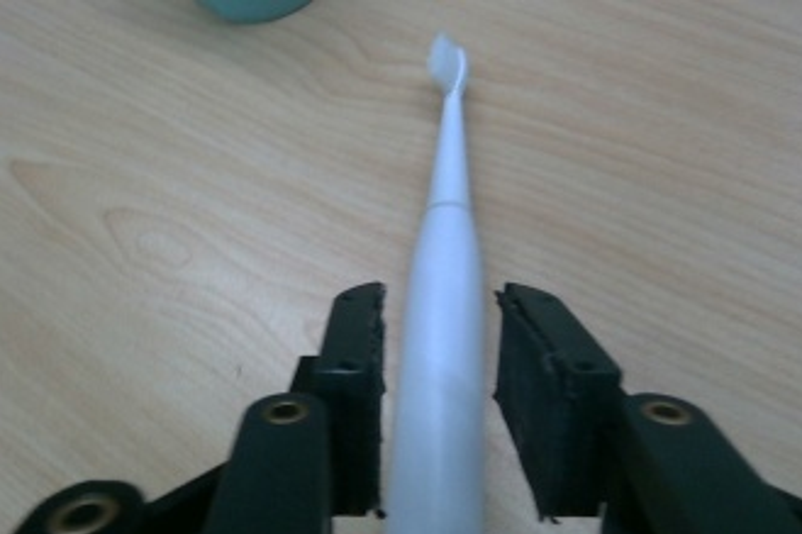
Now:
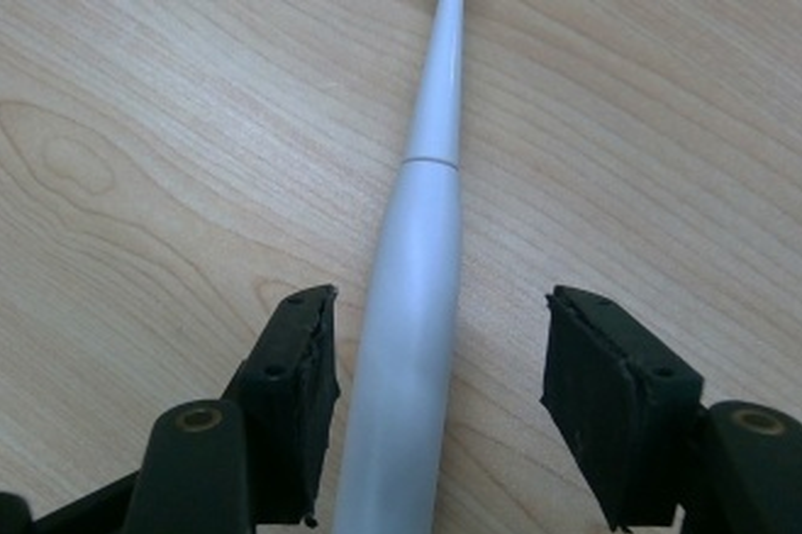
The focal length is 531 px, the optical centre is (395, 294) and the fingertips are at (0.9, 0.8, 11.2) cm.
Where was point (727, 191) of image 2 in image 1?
[708, 221]
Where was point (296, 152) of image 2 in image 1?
[338, 224]
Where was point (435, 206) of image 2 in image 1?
[456, 237]
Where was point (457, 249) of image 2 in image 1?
[477, 269]
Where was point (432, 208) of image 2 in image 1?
[454, 239]
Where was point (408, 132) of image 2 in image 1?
[428, 192]
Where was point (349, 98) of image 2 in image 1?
[379, 184]
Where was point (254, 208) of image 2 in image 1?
[304, 267]
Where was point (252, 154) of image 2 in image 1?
[302, 229]
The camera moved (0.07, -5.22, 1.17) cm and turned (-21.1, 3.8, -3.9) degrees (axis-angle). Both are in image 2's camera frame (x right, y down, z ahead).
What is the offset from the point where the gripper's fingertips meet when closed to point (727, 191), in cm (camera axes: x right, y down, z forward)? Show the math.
Same point in image 1: (708, 221)
Lens distortion: small
Corrected for the turn = (708, 221) rotated by (21.1, -3.8, 3.9) degrees = (707, 32)
Shift in y = 32 - 191 = -159 px
Pixels from centre = 32 - 294 = -262 px
Depth = (focal length * move down - pixels from centre * move ahead) / shift = (531 * (-5.22) - (-262) * 1.17) / (-159) = (-2771.82 - (-306.54)) / (-159) = -2465.28 / (-159) = 15.5 cm
Right of the camera = (x - centre x) * depth / focal length = (727 - 395) * 15.5 / 531 = 9.7 cm
Down from the camera = (y - centre y) * depth / focal length = (191 - 294) * 15.5 / 531 = -3.0 cm
Offset = (right, down, depth) - fingertips = (9.7, -3.0, 15.5) - (0.9, 0.8, 11.2) = (8.8, -3.8, 4.3) cm
Between the fingers? no
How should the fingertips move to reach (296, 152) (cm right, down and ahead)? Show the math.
Same point in image 1: (338, 224)
Lens distortion: small
Corrected for the turn = (338, 224) rotated by (21.1, -3.8, 3.9) degrees = (305, -3)
Shift in y = -3 - 152 = -155 px
Pixels from centre = -3 - 294 = -297 px
Depth = (focal length * move down - pixels from centre * move ahead) / shift = (531 * (-5.22) - (-297) * 1.17) / (-155) = (-2771.82 - (-347.49)) / (-155) = -2424.33 / (-155) = 15.6 cm
Right of the camera = (x - centre x) * depth / focal length = (296 - 395) * 15.6 / 531 = -2.9 cm
Down from the camera = (y - centre y) * depth / focal length = (152 - 294) * 15.6 / 531 = -4.2 cm
Offset = (right, down, depth) - fingertips = (-2.9, -4.2, 15.6) - (0.9, 0.8, 11.2) = (-3.8, -5.0, 4.4) cm
Between the fingers? no
